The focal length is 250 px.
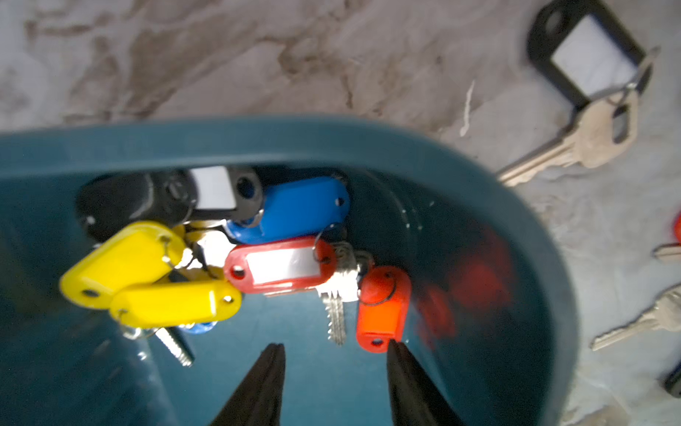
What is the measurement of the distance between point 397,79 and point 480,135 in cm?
3.8

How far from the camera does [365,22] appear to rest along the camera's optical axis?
0.278 ft

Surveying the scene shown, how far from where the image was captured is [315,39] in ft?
0.282

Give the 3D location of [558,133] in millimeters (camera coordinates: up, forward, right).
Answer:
(29, 98, 85)

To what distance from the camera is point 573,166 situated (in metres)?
0.102

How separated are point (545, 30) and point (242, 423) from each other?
0.142 m

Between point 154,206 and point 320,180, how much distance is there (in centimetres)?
6.0

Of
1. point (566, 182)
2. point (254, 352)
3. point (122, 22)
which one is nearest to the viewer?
point (122, 22)

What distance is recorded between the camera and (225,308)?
10.9 cm

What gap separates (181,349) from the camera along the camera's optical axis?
0.125 meters

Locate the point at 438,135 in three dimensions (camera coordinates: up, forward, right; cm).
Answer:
(2.8, 9.7, 3.8)

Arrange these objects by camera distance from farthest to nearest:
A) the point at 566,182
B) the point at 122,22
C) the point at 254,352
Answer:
the point at 254,352 > the point at 566,182 > the point at 122,22

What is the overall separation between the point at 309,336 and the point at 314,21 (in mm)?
125

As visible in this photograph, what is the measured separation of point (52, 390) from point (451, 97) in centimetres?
17.4

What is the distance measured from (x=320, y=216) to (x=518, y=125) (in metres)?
0.083

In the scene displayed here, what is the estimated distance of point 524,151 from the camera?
10.0 cm

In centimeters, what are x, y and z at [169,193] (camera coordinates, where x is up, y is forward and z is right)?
(0.6, 8.7, -6.1)

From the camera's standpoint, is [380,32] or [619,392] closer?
[380,32]

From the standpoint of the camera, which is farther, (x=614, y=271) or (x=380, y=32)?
(x=614, y=271)

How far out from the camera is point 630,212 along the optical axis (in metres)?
0.109

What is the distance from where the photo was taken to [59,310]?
3.46 inches

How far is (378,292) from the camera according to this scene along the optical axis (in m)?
0.108
